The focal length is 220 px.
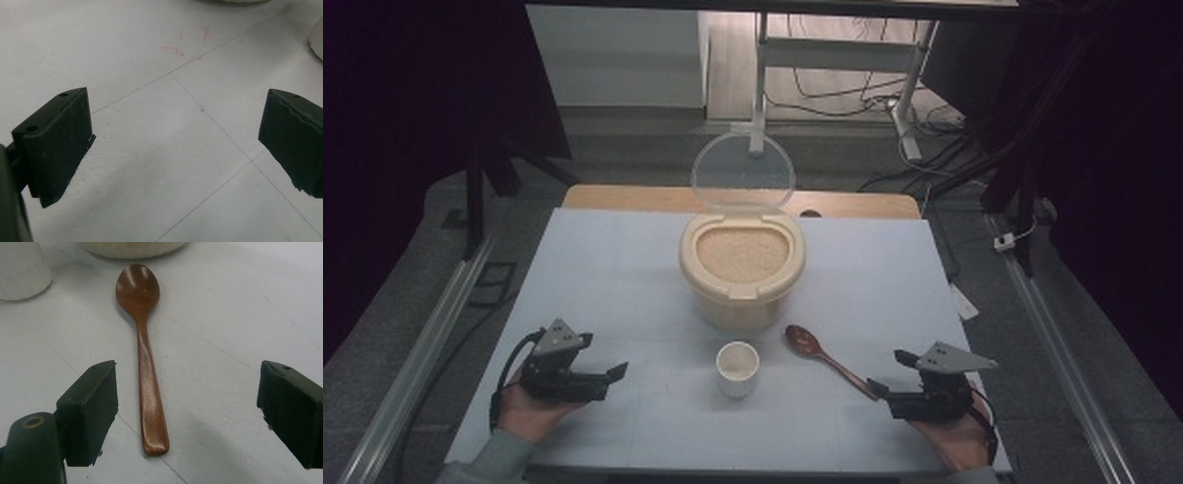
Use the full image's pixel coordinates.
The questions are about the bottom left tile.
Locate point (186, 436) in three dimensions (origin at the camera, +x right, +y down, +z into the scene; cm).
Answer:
(1.6, 4.7, 14.0)

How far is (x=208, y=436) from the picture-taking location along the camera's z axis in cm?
13.9

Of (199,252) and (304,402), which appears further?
(199,252)

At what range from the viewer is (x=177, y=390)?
0.159m

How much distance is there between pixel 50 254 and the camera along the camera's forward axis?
0.282 metres

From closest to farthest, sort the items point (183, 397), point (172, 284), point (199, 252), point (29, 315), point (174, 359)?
1. point (183, 397)
2. point (174, 359)
3. point (29, 315)
4. point (172, 284)
5. point (199, 252)

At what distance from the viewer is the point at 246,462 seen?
12.9cm

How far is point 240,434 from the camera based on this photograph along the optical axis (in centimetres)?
13.9

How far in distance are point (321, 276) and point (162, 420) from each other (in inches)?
9.65

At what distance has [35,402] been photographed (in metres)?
0.158

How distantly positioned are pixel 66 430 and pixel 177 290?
19.2cm

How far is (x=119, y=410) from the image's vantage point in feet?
0.498

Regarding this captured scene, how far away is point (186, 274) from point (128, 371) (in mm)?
139

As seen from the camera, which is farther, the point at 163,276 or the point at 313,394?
the point at 163,276

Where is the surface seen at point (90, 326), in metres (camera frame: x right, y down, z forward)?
(-0.064, -0.033, 0.200)

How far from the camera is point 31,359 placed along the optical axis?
0.591 feet

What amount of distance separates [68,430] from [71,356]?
0.408 feet
